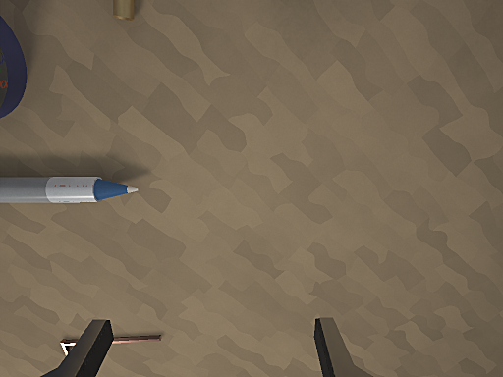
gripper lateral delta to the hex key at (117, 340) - 8.7 cm to the left
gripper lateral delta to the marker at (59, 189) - 9.4 cm to the left
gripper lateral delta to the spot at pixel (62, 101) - 9.0 cm to the left
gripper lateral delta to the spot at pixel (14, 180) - 12.2 cm to the left
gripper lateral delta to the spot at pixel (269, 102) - 2.5 cm to the right
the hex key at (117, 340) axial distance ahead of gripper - 8.9 cm
